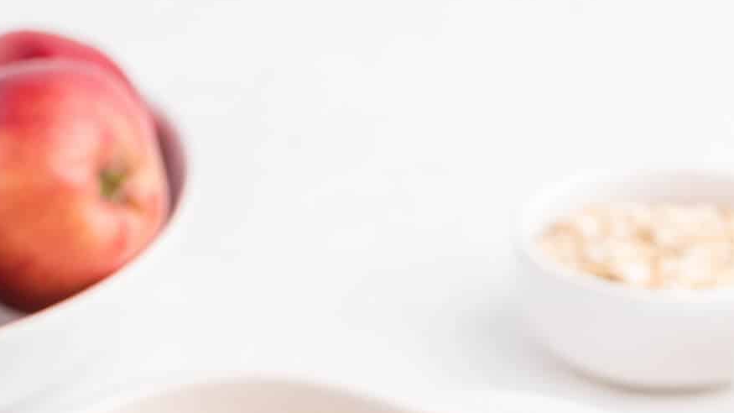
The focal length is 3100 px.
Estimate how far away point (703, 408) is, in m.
0.967
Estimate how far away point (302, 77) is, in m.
1.193
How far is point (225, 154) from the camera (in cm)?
113.5
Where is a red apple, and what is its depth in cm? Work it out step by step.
Location: (46, 177)
Opposite edges: (43, 63), (49, 305)
Span in pixels = √((49 − 43)² + (305 − 63)²) = 242 px
True span ≈ 7.3 cm
Distance = focal length × true span ÷ span in pixels = 3100 × 7.3 ÷ 242 = 93.5 cm
